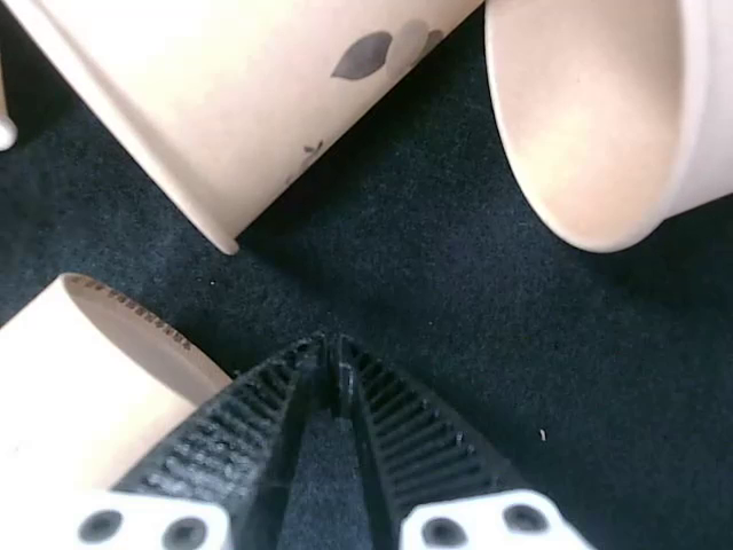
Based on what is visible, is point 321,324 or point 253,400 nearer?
point 253,400

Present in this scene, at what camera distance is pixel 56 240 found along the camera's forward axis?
0.571ft

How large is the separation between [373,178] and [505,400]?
3.21 inches

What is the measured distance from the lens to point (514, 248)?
16.4 cm

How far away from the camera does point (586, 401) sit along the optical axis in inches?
6.22

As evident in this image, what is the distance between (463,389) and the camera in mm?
162

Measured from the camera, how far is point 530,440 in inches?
6.25

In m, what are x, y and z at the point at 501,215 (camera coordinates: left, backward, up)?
(-0.045, -0.165, 0.017)

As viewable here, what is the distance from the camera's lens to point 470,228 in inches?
6.54

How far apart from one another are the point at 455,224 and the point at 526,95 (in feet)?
0.14

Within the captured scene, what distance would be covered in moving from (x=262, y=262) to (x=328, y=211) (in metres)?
0.03

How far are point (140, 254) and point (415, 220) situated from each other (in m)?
0.09

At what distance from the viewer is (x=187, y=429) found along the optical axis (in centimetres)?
9.7

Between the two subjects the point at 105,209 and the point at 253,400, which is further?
the point at 105,209

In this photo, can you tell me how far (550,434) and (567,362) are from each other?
0.074 ft

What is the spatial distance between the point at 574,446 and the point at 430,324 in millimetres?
56

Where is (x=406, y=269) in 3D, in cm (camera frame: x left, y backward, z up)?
(-1.5, -16.7, -0.1)

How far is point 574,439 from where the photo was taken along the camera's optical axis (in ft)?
0.52

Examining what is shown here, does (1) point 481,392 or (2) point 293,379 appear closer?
(2) point 293,379

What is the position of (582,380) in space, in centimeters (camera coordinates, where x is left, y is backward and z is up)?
(-6.7, -15.9, -3.4)

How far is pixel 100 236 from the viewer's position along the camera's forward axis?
0.17 m
